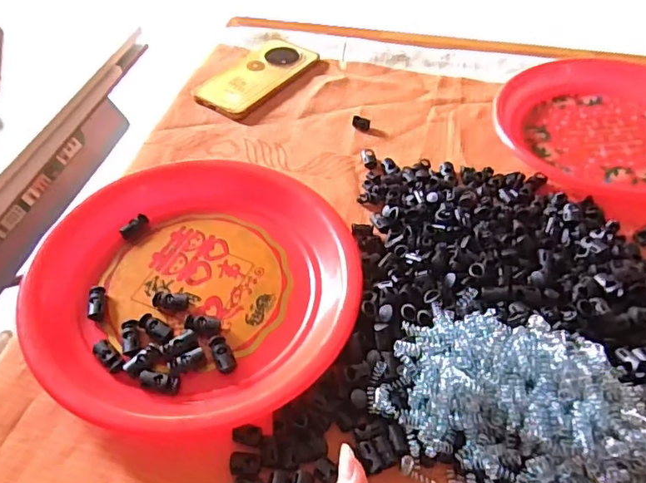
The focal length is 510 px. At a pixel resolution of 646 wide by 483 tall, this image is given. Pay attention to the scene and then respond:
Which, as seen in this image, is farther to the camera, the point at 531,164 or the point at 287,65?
the point at 287,65

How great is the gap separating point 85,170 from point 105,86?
147mm

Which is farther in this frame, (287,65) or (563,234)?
(287,65)

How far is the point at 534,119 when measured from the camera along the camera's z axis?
58.1cm

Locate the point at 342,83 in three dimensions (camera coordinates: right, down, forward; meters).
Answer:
(0.023, -0.190, 0.621)

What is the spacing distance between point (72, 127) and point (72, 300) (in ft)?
0.803

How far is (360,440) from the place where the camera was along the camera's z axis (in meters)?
0.338

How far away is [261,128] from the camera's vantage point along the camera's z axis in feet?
1.854

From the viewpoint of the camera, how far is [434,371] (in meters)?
0.344

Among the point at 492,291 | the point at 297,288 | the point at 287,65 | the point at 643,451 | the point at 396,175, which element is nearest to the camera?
the point at 643,451

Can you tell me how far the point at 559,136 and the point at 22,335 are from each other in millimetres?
541

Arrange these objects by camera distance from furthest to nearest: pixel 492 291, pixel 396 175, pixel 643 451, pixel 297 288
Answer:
pixel 396 175, pixel 297 288, pixel 492 291, pixel 643 451

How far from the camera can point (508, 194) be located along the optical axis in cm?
49.4

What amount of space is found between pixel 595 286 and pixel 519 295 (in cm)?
6.2

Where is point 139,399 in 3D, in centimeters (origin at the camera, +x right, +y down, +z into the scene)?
(-12.8, 11.0, 34.8)

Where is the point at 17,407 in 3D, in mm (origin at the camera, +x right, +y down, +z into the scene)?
(-214, 117, 345)

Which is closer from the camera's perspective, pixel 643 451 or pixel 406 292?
pixel 643 451

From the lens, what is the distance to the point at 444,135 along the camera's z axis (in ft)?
1.854

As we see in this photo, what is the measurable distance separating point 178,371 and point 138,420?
0.046 metres

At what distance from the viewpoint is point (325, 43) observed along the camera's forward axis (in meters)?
0.671

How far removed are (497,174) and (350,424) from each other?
0.974 ft

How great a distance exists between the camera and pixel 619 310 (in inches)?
14.88

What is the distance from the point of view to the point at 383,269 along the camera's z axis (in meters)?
0.413
